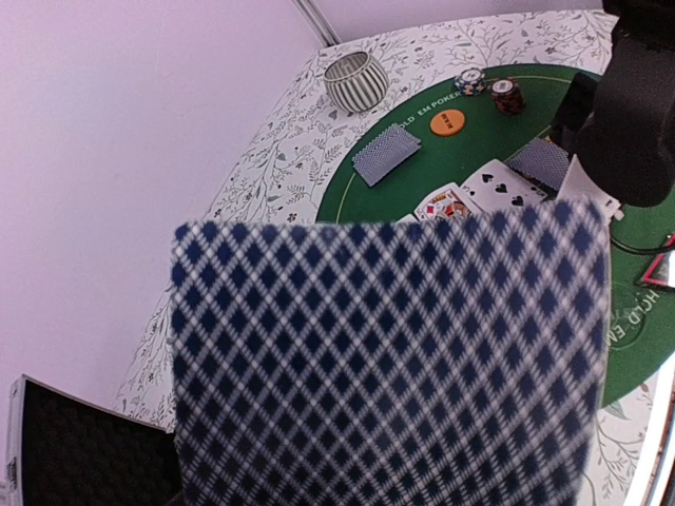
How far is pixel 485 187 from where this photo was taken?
36.5 centimetres

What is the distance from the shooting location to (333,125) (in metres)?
0.584

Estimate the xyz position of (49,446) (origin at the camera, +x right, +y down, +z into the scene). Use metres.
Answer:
(-0.261, 0.181, 0.221)

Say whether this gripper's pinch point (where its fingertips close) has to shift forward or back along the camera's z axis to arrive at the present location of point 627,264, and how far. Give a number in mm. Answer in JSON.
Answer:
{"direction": "forward", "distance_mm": 156}

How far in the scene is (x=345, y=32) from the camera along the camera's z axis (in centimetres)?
79.7

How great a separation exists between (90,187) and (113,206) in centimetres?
5.2

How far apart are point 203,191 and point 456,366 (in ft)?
2.178

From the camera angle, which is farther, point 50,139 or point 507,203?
point 50,139

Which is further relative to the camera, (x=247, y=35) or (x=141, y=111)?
(x=247, y=35)

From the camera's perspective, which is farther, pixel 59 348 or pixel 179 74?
pixel 179 74

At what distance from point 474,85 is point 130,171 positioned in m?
0.552

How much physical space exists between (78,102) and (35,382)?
1.382ft

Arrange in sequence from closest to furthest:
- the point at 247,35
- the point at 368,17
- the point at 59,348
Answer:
the point at 59,348
the point at 247,35
the point at 368,17

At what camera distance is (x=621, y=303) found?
23.7cm

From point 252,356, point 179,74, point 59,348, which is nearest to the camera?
point 252,356

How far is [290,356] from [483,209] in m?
0.353

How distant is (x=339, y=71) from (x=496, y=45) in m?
0.269

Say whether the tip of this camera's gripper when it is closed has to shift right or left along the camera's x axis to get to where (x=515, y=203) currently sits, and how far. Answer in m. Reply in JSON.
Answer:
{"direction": "right", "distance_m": 0.186}

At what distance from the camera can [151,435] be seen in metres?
0.360

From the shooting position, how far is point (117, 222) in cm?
52.3

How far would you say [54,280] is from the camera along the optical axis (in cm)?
44.4

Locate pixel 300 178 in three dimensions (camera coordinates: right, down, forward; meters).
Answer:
(-0.055, -0.109, 0.555)

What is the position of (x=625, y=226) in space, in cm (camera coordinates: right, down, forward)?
(27.6, -2.1, 26.4)

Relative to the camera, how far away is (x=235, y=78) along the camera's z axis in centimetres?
65.7

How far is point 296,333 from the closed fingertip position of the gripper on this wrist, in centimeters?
5.9

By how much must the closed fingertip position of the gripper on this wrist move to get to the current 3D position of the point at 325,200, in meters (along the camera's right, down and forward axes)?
(-0.014, -0.118, 0.402)

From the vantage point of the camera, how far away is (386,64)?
608mm
